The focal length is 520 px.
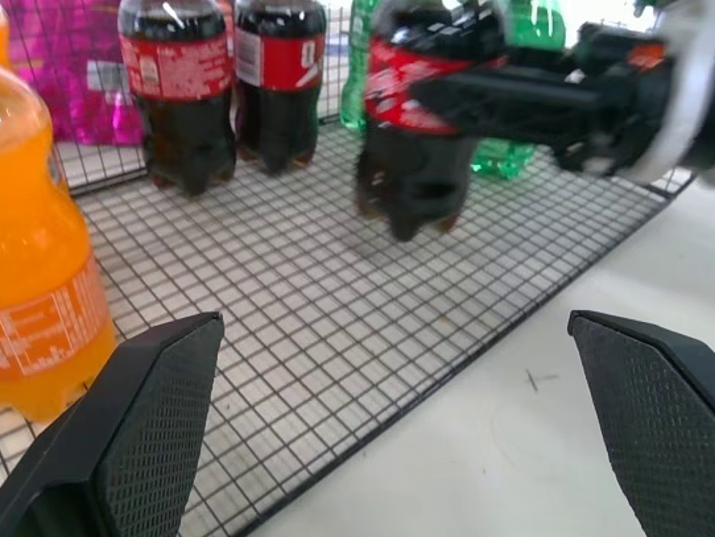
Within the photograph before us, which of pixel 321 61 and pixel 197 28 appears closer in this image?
pixel 197 28

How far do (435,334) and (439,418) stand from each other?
5.1 centimetres

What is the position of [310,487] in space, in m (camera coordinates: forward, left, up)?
(0.197, 0.018, -0.084)

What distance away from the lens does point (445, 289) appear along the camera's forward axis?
295mm

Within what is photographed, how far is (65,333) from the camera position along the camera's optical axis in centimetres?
18.8

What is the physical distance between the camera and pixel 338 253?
31.3 cm

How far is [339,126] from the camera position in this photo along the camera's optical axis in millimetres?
455

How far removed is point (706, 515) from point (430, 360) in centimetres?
18.6

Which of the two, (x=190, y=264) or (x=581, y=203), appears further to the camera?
(x=581, y=203)

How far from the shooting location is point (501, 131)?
209 millimetres

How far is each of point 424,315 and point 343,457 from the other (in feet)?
0.31

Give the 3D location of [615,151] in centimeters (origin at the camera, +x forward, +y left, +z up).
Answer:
(20.4, -10.1, 4.6)

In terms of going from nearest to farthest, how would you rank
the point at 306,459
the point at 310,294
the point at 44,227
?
the point at 44,227 → the point at 306,459 → the point at 310,294

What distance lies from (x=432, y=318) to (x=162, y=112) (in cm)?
19.4

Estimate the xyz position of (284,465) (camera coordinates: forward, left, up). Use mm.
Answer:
(204, 29, -78)

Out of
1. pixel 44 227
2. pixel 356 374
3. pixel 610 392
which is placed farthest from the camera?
pixel 356 374

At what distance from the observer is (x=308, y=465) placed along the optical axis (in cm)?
20.5

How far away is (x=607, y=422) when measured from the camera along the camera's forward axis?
0.09 m

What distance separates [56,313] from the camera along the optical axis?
181mm

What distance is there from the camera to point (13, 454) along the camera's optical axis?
0.657 feet

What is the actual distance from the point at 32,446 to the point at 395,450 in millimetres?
169

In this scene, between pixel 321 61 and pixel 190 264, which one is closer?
pixel 190 264

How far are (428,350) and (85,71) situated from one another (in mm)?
329
